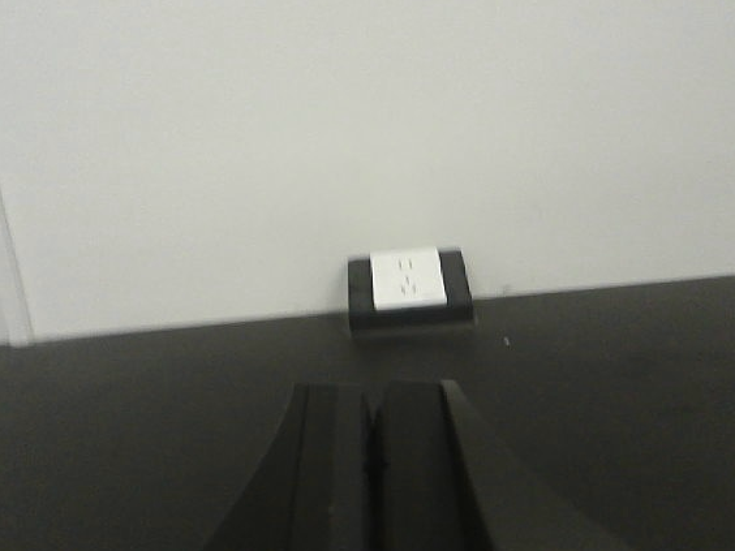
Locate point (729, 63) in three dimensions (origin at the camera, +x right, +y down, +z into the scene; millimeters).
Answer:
(431, -254, 767)

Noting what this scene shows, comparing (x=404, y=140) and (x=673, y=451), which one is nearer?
(x=673, y=451)

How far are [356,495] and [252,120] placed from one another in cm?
74.9

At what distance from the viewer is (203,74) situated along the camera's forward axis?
0.77m

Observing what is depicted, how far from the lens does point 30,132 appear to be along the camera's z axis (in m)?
0.79

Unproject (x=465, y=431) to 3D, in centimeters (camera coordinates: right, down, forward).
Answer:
(1.5, 2.4, 9.9)

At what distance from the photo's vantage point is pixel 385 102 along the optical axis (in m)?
0.78

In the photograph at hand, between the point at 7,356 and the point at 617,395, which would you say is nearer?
the point at 617,395

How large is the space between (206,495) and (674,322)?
515 millimetres

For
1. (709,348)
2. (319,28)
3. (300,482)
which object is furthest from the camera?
(319,28)

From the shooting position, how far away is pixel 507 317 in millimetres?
768

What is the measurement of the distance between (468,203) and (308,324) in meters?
0.26

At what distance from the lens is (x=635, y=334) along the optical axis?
0.68 m

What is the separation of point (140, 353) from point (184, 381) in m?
0.12

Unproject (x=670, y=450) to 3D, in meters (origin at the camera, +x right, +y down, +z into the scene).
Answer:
(0.220, 0.127, 0.475)

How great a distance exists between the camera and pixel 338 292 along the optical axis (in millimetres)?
847

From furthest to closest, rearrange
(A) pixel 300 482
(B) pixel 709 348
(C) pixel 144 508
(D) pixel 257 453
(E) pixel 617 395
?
(B) pixel 709 348 → (E) pixel 617 395 → (D) pixel 257 453 → (C) pixel 144 508 → (A) pixel 300 482

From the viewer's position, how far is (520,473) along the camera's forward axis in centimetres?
9.0

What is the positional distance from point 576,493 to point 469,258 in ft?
1.41

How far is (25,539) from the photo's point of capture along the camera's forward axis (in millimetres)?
450

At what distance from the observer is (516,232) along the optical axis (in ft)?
2.70

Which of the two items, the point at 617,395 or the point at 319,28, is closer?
the point at 617,395

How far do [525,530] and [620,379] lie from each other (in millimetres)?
559
